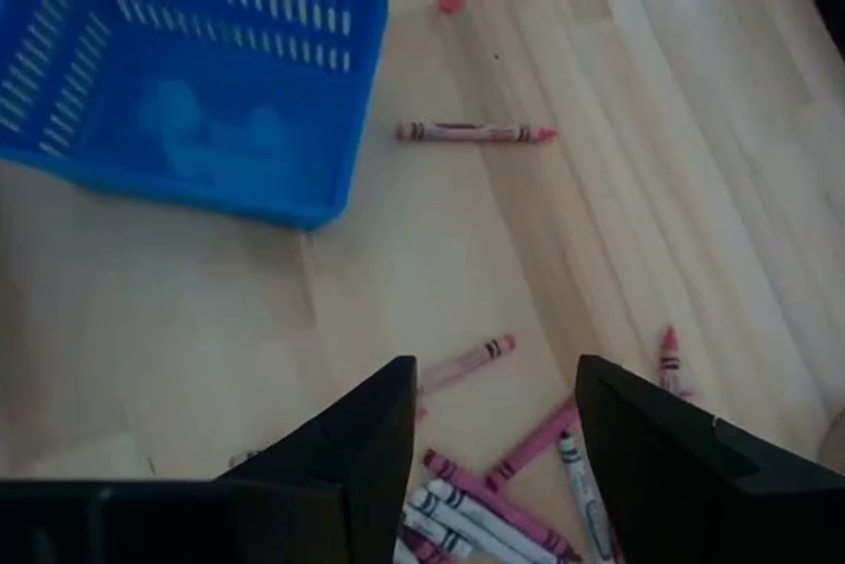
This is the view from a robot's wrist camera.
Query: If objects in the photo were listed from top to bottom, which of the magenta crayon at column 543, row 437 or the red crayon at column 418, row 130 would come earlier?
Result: The red crayon.
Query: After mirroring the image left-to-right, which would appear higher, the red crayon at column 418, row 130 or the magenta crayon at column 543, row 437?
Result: The red crayon.
